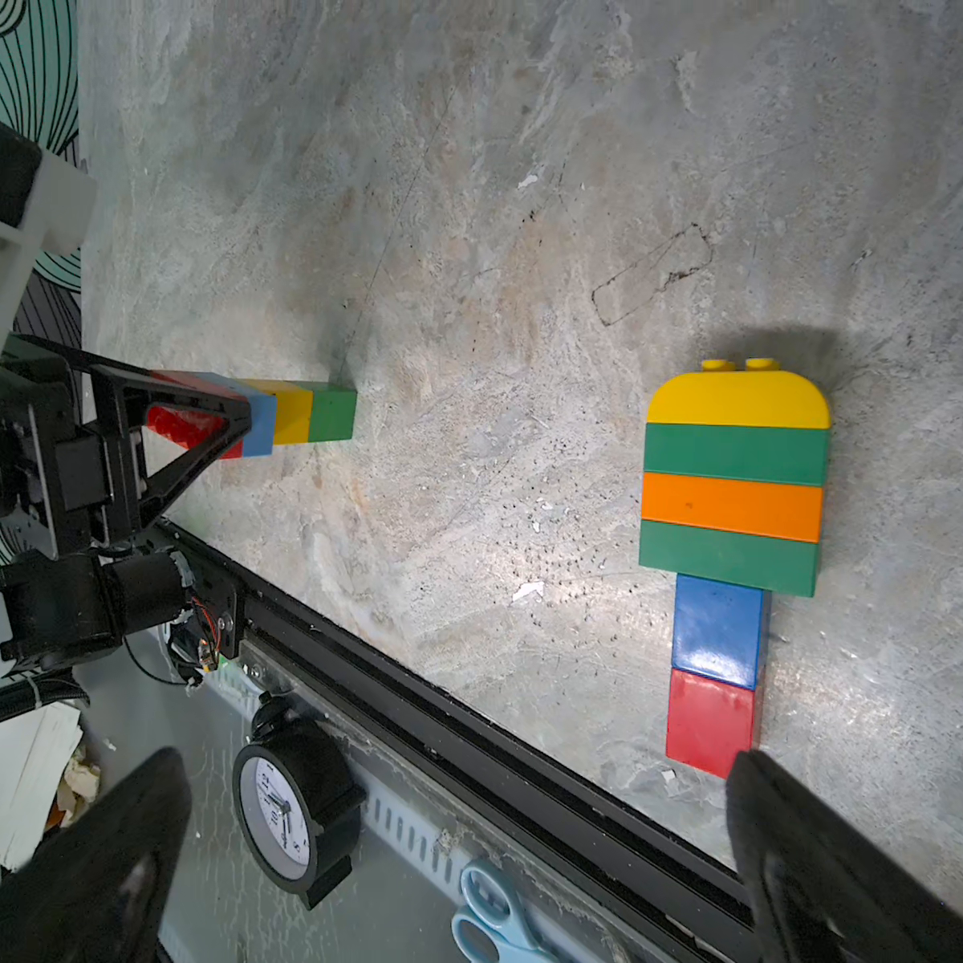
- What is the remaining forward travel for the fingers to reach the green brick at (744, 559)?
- Approx. 11.2 centimeters
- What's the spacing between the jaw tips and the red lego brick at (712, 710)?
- Approx. 16.9 centimeters
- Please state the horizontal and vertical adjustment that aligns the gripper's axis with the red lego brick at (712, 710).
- 10.5 centimeters to the right, then 9.1 centimeters down
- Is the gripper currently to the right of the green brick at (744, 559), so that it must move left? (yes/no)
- No
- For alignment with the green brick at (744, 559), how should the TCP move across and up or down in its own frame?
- 11.1 centimeters to the right, then 3.2 centimeters down
